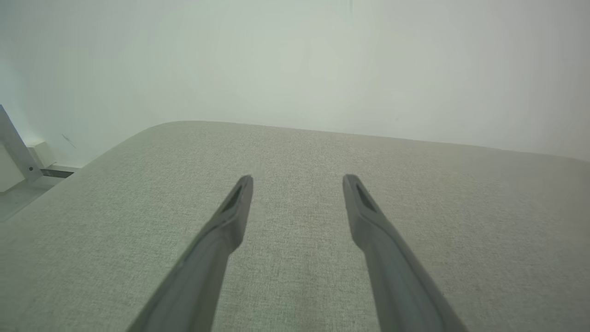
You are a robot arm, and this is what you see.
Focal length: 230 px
**Question:** Let me check the distance from pixel (274, 167) to pixel (467, 177). (in mm) Tell me briefly.
**Answer:** ~293 millimeters

**Question:** Pixel (186, 198) vs pixel (185, 98): is the first one farther from the camera? Answer yes or no.
**Answer:** No.

**Question:** Say which is nearer to the lens: pixel (467, 177) or pixel (238, 290). Tell me briefly.
**Answer:** Pixel (238, 290), I think.

**Question:** Which of the two, pixel (62, 49) or pixel (274, 167), is further from the camera? Answer in a sentence.
**Answer:** Pixel (62, 49) is the more distant one.

**Question:** How distant is pixel (185, 98) from pixel (356, 296) (mm)? Tell me briefly.
**Answer:** About 652 millimeters, straight-line.

**Question:** How far away does pixel (356, 296) sit from the point where this was shot (mm)? Tell me briefly.
**Answer:** 183 millimeters from the camera.

